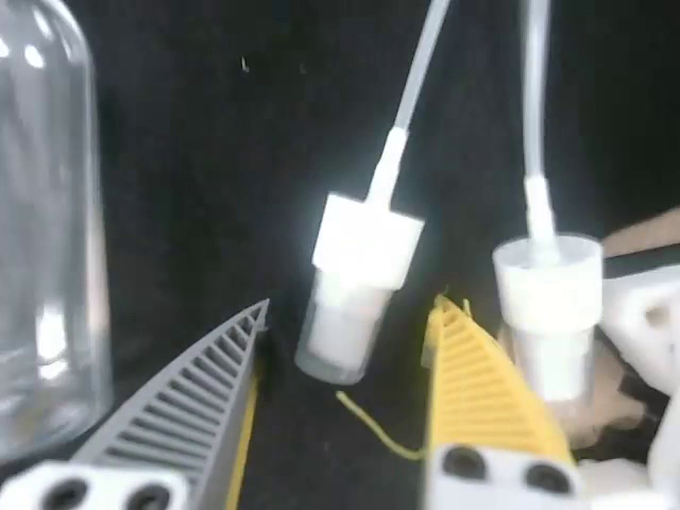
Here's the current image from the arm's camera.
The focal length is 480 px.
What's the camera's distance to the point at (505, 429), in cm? Approx. 8.7 cm.
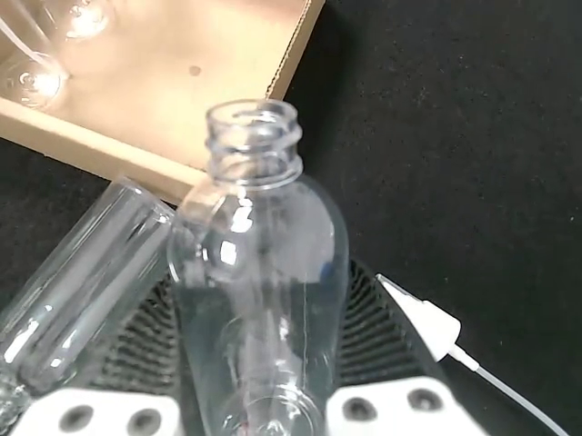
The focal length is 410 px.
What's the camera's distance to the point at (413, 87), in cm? Approx. 22.7 cm.
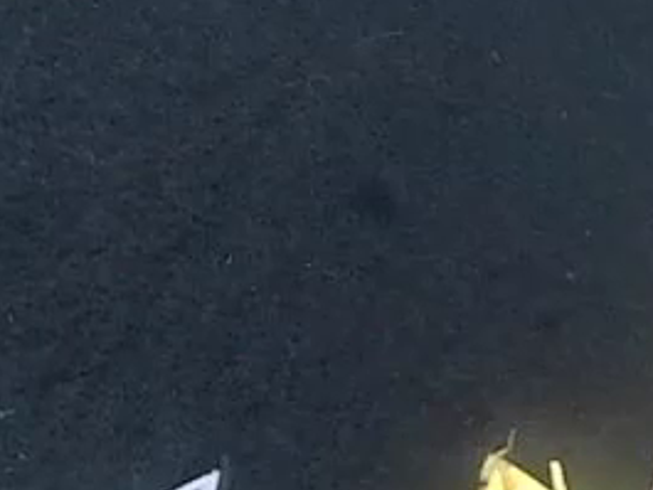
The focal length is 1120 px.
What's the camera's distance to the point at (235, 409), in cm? Approx. 21.6 cm.
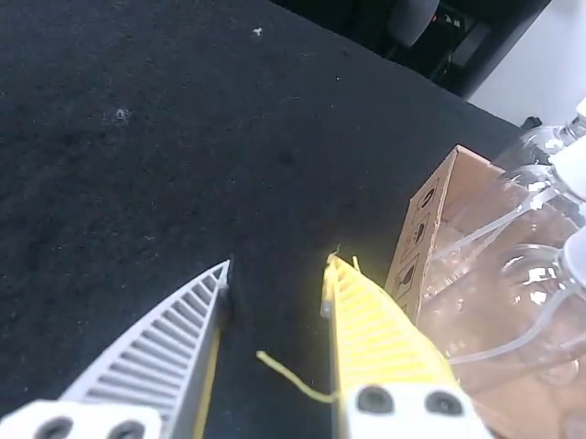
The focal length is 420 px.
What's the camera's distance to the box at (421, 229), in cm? Approx. 21.7 cm.
